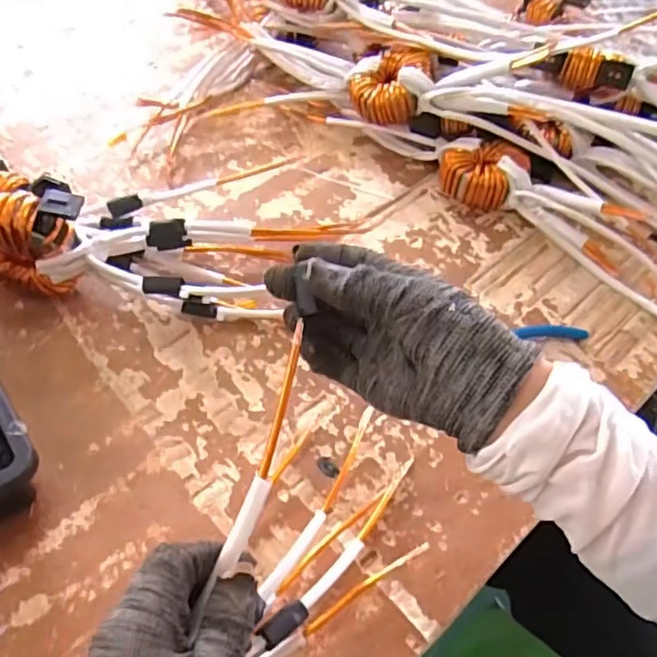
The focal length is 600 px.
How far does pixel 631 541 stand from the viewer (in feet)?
0.891

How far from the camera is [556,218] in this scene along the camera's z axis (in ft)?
2.009

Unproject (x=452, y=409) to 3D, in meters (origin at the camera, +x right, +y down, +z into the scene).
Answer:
(0.060, 0.039, 0.290)

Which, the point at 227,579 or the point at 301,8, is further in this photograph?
the point at 301,8

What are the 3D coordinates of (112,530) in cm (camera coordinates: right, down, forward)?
(-14.9, 14.0, 41.7)

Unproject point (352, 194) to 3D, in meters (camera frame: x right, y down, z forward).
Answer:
(0.026, -0.145, 0.650)

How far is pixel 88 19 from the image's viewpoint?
0.838m

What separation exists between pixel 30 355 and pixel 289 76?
0.481 metres

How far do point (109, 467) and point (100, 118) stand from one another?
1.467 ft

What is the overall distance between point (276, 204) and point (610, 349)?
1.164ft

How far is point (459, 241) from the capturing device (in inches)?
24.11

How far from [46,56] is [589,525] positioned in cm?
82.9

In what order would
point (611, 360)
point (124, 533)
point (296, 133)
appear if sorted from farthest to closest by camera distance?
point (296, 133) > point (611, 360) > point (124, 533)

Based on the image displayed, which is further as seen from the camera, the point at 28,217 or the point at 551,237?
the point at 551,237

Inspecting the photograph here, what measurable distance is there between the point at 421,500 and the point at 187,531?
0.168 m

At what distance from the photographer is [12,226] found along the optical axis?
472 millimetres

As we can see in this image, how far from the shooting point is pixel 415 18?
70.4 centimetres

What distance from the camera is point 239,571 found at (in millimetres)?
306

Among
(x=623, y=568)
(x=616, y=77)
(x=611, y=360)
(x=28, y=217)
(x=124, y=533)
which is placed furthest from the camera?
(x=616, y=77)

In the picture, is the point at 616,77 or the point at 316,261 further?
the point at 616,77

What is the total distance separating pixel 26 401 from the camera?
477mm

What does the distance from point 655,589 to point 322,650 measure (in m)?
0.202

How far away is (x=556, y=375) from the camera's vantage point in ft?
0.921
